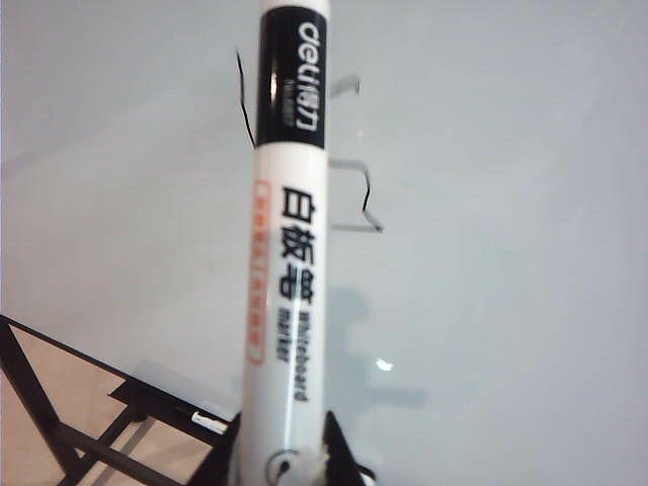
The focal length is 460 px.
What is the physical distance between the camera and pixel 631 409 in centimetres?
35.8

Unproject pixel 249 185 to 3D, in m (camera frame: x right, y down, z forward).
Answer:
(-0.067, -0.047, 0.385)

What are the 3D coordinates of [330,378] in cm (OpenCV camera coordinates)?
(0.1, 14.8, 49.8)

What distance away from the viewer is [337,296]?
16.51 inches

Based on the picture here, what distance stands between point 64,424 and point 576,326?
1092mm

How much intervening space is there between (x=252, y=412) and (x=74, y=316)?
69.4 cm

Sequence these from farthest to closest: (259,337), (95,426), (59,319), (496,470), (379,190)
(95,426), (59,319), (496,470), (379,190), (259,337)

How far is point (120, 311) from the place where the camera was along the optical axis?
60.8 cm

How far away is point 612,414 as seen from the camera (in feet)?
1.208

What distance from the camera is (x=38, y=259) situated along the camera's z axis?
24.27 inches

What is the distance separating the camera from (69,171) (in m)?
0.475

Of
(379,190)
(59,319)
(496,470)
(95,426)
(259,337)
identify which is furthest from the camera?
(95,426)

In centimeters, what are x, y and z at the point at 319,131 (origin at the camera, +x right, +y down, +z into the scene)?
(-0.2, -2.2, 9.2)

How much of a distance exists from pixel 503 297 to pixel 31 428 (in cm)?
151.4

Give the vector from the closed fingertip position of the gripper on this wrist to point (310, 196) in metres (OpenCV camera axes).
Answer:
(0.005, -0.046, -0.007)

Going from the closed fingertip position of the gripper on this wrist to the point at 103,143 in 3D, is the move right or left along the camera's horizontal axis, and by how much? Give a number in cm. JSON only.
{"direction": "left", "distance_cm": 20.0}

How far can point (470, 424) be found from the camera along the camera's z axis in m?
0.446

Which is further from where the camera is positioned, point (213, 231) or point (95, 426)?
point (95, 426)

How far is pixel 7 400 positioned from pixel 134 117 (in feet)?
4.765

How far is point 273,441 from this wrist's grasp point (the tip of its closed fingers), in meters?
0.016

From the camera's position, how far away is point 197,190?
0.414 meters

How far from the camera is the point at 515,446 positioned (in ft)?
1.434

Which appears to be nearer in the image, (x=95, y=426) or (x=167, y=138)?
(x=167, y=138)

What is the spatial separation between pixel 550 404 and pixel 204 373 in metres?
0.416

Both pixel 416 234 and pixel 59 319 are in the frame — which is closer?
pixel 416 234

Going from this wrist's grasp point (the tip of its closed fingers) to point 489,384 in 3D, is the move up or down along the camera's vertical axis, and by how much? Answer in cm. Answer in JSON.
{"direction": "down", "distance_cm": 8.8}

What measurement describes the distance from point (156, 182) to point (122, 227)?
9.7 centimetres
